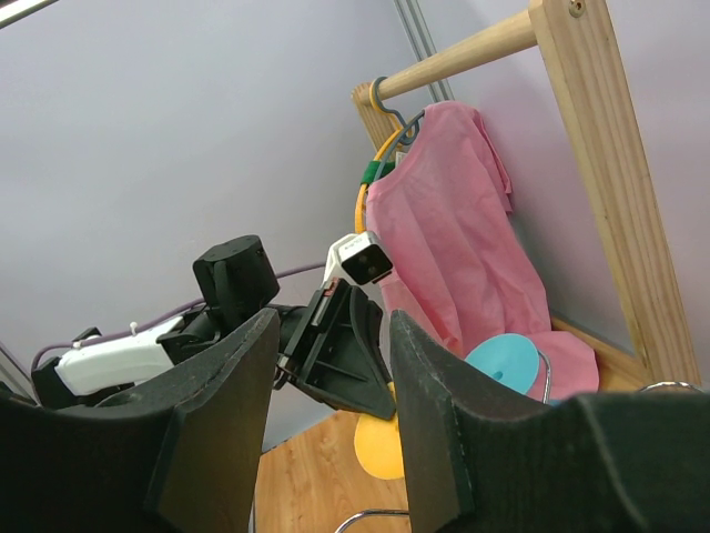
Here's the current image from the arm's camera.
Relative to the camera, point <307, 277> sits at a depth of 94.7 centimeters.
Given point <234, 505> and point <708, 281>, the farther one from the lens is point <708, 281>.
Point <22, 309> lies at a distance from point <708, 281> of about 112.1 centimeters.
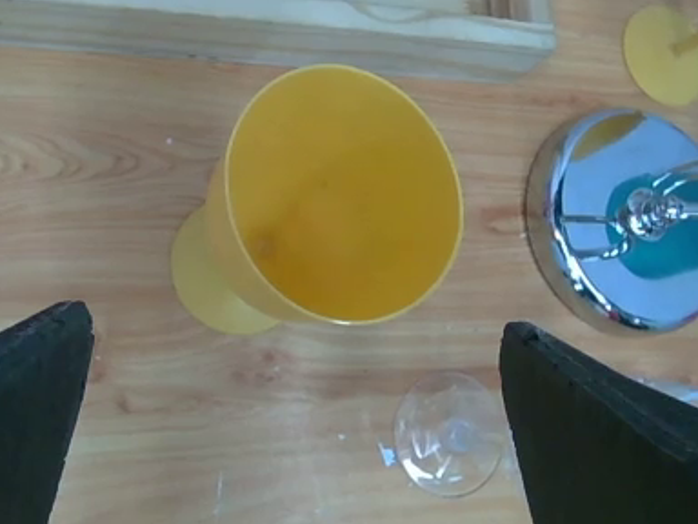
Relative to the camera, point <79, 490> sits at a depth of 33.5 centimeters.
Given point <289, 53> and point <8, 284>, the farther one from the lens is point <289, 53>.
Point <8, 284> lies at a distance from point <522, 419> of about 28.3 centimeters.
